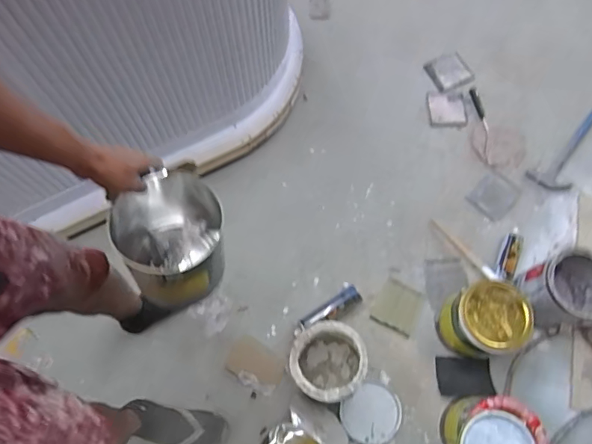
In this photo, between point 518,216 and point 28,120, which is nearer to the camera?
point 28,120

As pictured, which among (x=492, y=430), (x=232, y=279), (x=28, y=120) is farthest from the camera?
(x=232, y=279)

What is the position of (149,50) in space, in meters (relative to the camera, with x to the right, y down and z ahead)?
(-0.327, -0.382, 1.023)

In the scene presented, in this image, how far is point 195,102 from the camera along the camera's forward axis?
122.8 centimetres

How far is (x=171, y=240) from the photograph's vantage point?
0.876 m

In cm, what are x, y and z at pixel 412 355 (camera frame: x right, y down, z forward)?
(30.8, 35.4, 122.0)

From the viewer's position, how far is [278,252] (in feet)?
4.398

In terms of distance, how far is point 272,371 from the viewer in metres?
1.209

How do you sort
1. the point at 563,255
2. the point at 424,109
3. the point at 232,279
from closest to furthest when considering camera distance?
the point at 563,255, the point at 232,279, the point at 424,109

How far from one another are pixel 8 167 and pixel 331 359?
3.116 feet

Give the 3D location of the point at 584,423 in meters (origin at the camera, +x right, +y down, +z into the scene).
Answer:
(0.730, 0.509, 1.163)

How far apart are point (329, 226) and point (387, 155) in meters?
0.294

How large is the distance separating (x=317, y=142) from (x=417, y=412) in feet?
2.730

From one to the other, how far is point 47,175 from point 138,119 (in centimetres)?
28.2

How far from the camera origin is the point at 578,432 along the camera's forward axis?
1.159 meters

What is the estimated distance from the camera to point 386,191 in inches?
54.69

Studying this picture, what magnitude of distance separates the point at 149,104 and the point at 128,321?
557 millimetres

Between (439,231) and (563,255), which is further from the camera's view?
(439,231)

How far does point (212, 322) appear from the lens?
1261mm

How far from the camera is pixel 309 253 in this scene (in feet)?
4.390

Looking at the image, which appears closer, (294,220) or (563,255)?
(563,255)

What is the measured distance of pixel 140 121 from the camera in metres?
1.174

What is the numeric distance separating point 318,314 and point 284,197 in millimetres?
388
